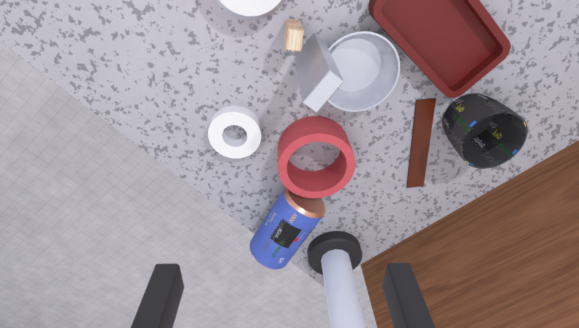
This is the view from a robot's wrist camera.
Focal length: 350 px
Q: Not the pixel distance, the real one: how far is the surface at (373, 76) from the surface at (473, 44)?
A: 0.116 m
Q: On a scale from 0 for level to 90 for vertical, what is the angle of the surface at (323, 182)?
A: 90 degrees
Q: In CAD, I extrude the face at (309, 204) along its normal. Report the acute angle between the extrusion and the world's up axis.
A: 90 degrees
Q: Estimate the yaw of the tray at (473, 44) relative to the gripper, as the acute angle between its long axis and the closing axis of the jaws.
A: 41 degrees
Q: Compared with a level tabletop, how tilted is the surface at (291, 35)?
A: 1 degree
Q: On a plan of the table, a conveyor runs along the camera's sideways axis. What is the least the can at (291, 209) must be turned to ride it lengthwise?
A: 62 degrees
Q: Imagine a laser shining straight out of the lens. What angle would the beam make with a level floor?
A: 56 degrees
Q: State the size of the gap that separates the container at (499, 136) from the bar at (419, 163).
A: 0.013 m
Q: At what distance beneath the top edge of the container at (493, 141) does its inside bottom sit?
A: 0.061 m
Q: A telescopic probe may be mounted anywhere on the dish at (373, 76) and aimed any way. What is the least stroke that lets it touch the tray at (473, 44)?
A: 0.006 m
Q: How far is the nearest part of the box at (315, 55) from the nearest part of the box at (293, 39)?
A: 0.010 m
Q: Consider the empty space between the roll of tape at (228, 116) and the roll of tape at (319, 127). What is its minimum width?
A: 0.026 m
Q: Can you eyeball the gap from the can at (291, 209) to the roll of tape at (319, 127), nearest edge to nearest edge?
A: 0.009 m
